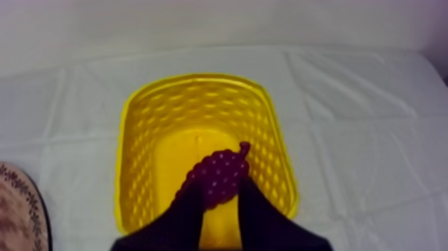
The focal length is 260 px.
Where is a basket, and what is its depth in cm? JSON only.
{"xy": [140, 133], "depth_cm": 33.0}
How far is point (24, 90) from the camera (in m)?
0.425
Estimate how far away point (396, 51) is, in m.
0.584
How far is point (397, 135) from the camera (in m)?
0.426
